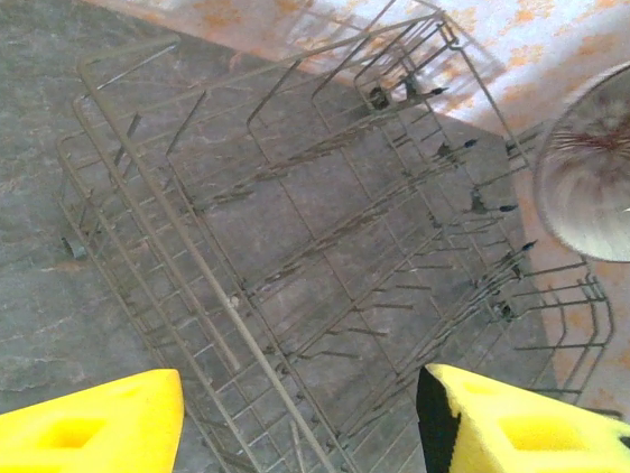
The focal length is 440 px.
Comparing the surface at 473,348 with the surface at 45,238, the nearer to the camera is the surface at 45,238.
The surface at 242,409 appears at a camera distance of 0.443 m.
The actual distance between the surface at 473,348 and the surface at 45,238 is close to 0.568 m.
Of the surface at 147,306 and the surface at 422,183, the camera is farther from the surface at 422,183.
The image puts the surface at 617,408 at a depth of 0.695 m.
